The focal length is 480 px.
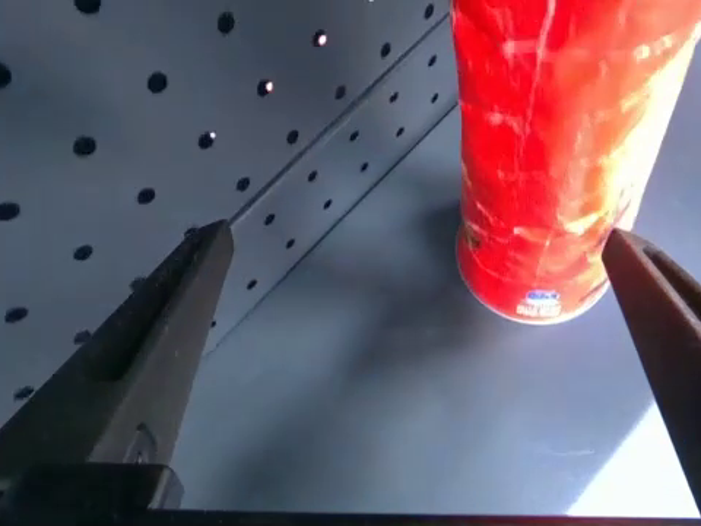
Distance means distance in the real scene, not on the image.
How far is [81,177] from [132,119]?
20mm

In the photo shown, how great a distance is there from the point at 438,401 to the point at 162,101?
14.4 centimetres

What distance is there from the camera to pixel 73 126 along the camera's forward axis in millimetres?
116

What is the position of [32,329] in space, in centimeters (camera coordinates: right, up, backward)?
(-9.2, -1.9, -14.3)

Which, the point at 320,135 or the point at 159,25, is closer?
the point at 159,25

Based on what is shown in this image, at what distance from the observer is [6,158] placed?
4.36 inches

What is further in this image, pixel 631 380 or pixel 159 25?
pixel 631 380

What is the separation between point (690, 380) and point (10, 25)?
14.9cm

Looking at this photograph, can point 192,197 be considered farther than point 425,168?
No

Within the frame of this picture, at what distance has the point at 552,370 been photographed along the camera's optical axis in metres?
0.188

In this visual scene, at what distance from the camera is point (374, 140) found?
20.4cm

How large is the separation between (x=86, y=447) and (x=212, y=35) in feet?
0.336

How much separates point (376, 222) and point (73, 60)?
0.138m

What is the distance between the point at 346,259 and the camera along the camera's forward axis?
21.8 cm

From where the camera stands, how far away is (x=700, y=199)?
207mm

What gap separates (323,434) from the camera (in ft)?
0.632

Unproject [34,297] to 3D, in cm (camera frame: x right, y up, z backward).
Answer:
(-8.8, -1.0, -13.7)

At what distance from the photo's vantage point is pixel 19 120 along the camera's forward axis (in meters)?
0.108

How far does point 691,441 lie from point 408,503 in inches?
4.57

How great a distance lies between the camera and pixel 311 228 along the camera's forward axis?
0.210m

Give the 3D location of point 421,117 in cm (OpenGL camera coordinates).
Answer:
(3.3, 6.7, -22.0)
